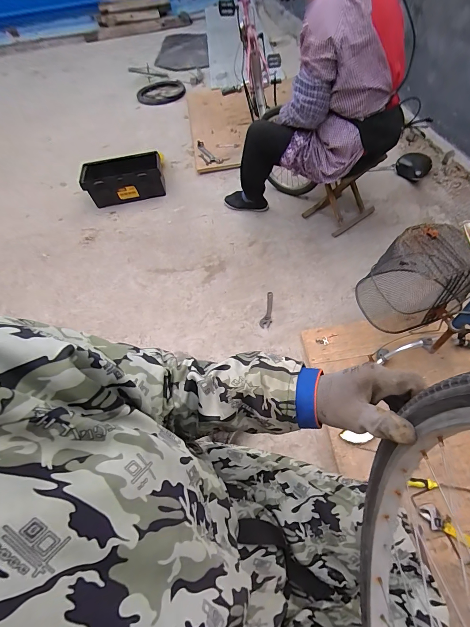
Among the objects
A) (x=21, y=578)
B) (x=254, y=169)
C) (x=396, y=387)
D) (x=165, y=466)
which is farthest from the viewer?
(x=254, y=169)

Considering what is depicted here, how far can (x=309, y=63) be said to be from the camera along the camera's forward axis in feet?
3.376

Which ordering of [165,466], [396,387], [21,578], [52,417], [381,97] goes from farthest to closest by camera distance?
[381,97], [396,387], [165,466], [52,417], [21,578]

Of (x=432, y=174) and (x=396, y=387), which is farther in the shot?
(x=432, y=174)

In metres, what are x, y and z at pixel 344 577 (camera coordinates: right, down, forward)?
(0.182, 0.432, 0.444)

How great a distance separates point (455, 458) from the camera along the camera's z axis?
2.767 ft

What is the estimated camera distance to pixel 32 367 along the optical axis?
0.721 feet

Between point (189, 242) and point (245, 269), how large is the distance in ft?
1.302

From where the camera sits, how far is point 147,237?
1730 mm

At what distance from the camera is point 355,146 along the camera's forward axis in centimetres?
118.2

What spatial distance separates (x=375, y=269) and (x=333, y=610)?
2.960ft

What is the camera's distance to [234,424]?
37.4 cm

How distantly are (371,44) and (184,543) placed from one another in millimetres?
1357

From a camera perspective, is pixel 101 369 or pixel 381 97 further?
pixel 381 97

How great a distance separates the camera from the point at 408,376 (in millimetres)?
280

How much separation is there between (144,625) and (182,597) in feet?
0.144

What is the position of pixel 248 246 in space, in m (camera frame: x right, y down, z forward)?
(0.088, -0.329, 1.559)

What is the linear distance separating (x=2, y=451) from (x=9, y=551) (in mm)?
57

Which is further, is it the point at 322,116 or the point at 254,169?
the point at 254,169

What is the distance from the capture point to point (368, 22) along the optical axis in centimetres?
92.8

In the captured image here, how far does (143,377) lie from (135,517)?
0.151m

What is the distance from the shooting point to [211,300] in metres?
1.378

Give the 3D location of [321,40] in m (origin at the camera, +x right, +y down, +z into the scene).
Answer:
(0.284, -0.851, 0.978)
